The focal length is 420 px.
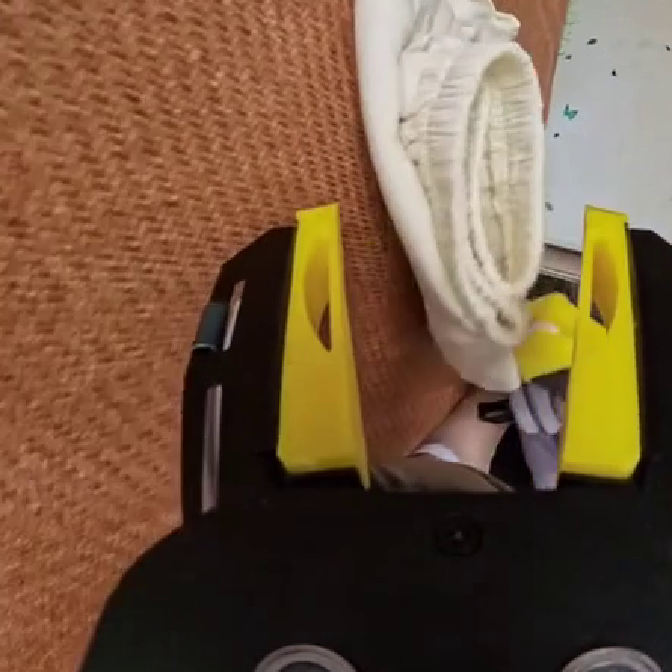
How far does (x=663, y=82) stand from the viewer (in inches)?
53.51

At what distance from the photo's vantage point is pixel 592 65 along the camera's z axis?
1556 mm

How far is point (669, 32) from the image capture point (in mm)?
1272

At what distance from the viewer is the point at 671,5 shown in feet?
4.007

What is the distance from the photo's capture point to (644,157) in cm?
150.2

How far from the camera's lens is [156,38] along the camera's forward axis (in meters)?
0.128

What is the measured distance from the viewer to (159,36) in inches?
5.04
